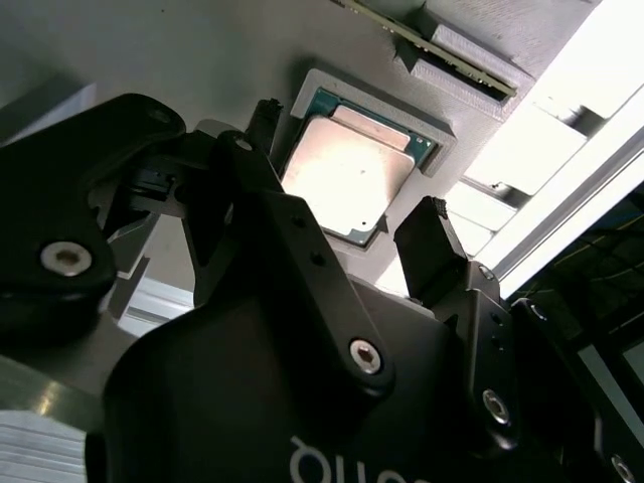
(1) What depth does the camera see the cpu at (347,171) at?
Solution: 147 mm
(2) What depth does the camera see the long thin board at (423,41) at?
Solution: 106 mm
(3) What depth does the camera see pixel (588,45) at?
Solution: 139 mm
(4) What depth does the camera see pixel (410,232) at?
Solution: 150 mm
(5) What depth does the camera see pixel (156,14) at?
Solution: 128 mm
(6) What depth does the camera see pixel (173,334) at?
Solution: 64 mm
